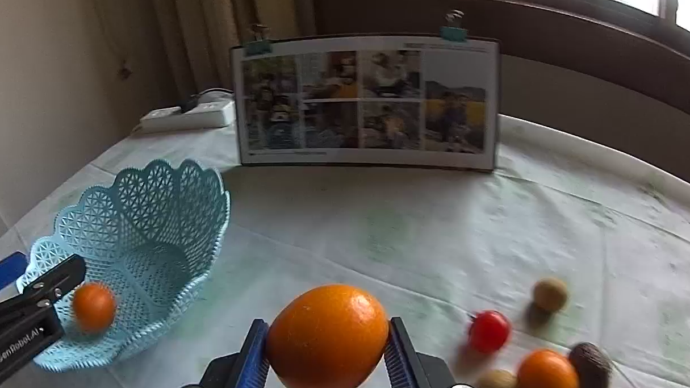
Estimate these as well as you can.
**For a 0.08 metres opening, is the round bumpy orange located at (325, 341) narrow enough? (Y/N)**
Y

**camera to the smooth orange fruit located at (92, 303) distance pls
Roughly is fine.**
0.22 metres

**How long would a straight line from the round bumpy orange located at (325, 341) to the smooth orange fruit located at (92, 303) be? Roughly is fine.**
0.22 metres

**What's the z-distance of the round bumpy orange located at (325, 341) from the camera? Roughly is fine.**
0.10 metres

